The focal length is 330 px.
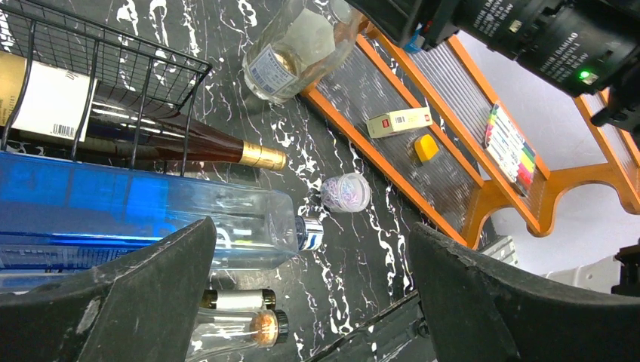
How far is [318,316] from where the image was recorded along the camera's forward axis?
1.604 feet

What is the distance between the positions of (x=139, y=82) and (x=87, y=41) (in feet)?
0.215

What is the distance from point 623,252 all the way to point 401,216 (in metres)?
0.313

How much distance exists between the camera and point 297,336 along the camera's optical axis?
465 millimetres

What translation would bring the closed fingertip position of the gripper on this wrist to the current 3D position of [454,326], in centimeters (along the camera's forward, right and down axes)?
(-5.1, 4.5, 2.5)

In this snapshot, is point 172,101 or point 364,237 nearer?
point 172,101

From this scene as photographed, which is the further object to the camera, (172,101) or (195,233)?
(172,101)

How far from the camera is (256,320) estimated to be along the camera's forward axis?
26.9cm

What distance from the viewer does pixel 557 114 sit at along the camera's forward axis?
0.698m

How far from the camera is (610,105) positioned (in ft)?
0.705

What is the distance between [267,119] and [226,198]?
0.246 meters

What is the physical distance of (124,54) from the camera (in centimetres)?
38.7

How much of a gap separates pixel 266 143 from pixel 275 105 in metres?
0.064

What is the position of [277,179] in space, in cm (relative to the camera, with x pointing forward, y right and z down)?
(48.2, -5.4, -0.7)

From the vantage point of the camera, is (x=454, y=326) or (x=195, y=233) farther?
(x=195, y=233)

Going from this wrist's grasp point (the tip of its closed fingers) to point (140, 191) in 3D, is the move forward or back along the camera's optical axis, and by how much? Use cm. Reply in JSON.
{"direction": "forward", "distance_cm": 8.1}

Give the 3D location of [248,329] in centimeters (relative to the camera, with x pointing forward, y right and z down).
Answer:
(26.4, -5.3, 11.8)

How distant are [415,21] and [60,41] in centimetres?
37.2

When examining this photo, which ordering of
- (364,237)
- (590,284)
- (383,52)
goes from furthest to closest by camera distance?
(383,52) → (364,237) → (590,284)

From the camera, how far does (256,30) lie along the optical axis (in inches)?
19.55

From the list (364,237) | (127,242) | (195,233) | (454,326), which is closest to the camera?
(454,326)

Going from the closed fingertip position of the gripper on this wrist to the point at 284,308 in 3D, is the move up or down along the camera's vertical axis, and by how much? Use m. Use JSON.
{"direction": "down", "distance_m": 0.158}

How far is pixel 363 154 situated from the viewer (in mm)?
587

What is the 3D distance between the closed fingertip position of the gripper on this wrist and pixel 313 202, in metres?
0.363

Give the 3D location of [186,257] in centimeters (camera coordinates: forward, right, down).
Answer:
(11.5, -4.5, 2.6)

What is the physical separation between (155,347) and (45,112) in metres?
0.275

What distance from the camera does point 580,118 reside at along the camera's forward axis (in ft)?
2.178
